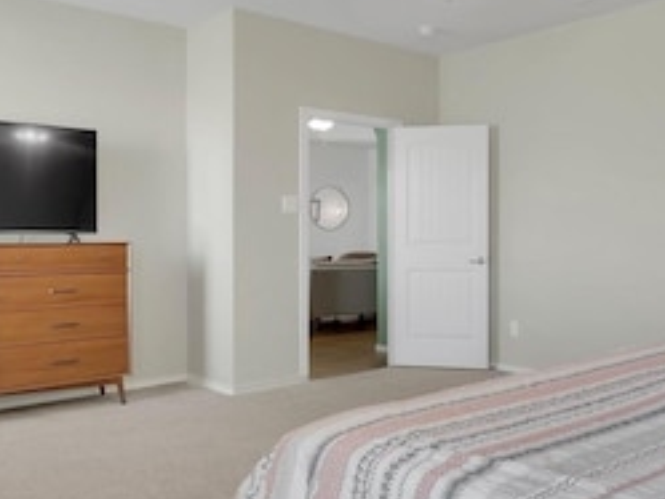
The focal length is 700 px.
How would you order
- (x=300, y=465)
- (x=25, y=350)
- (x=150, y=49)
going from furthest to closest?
1. (x=150, y=49)
2. (x=25, y=350)
3. (x=300, y=465)

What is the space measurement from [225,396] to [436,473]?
12.4 feet

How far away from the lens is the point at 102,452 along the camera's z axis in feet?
12.7

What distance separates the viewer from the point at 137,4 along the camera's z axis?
502 centimetres

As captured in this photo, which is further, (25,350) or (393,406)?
(25,350)

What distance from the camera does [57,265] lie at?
4660mm

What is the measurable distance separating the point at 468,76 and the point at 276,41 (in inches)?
64.2

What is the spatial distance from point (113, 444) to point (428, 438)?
283cm

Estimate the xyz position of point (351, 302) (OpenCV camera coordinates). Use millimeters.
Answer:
(296, 597, 8172)

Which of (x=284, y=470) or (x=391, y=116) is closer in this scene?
(x=284, y=470)

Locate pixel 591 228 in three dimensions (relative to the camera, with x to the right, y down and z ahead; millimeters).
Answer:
(1879, -154, 4789)

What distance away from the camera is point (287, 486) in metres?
1.72

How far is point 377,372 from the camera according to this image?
18.4ft

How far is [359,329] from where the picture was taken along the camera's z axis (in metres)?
8.11

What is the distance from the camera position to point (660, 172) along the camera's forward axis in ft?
14.1

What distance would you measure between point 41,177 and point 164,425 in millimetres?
1750

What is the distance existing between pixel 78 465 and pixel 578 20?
4.10 meters

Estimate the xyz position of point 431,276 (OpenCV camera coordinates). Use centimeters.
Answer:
(84, 21, 568)

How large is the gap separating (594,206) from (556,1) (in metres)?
1.44

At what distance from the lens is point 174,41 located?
218 inches

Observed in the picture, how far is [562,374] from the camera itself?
214cm

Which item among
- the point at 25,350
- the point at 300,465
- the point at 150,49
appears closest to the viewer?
the point at 300,465

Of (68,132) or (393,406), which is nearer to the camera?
(393,406)
